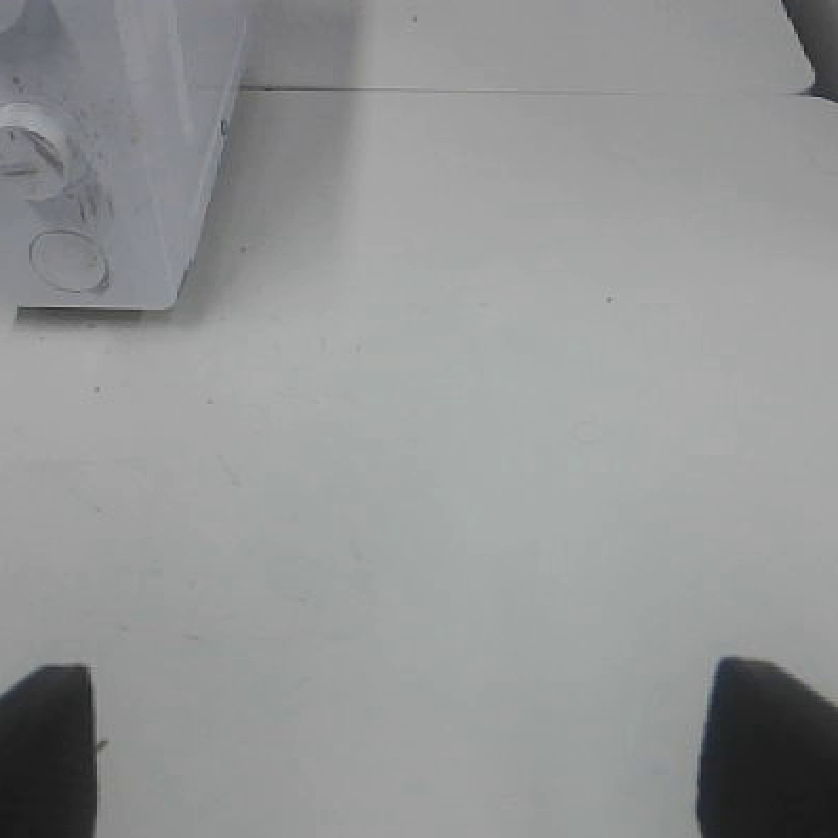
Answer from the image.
- How far does the arm still need to advance before the fingertips are even with the round button seen at (x=70, y=262) (mm)? Return JSON.
- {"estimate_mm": 406}
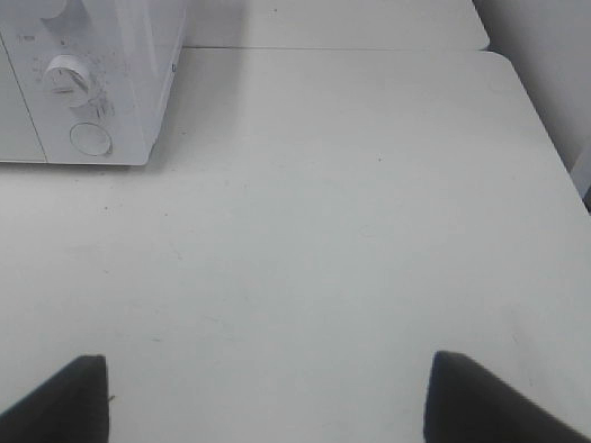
- How far does the arm still need to advance before the fingertips are even with the round button seen at (x=91, y=139) (mm)? Return JSON.
- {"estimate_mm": 406}
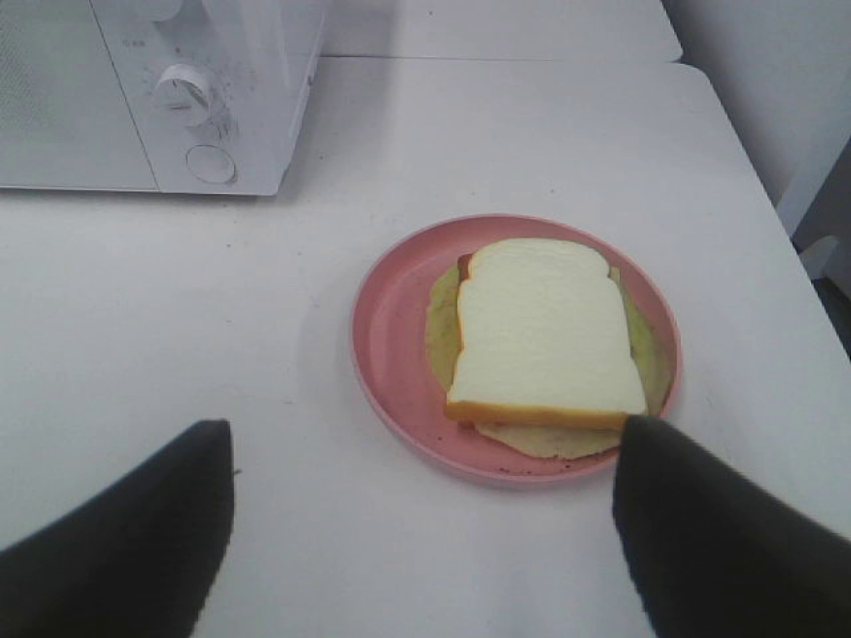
- How far does the arm still need to advance before the fingertips are even with the pink plate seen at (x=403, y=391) (mm)? Return JSON.
- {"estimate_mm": 267}
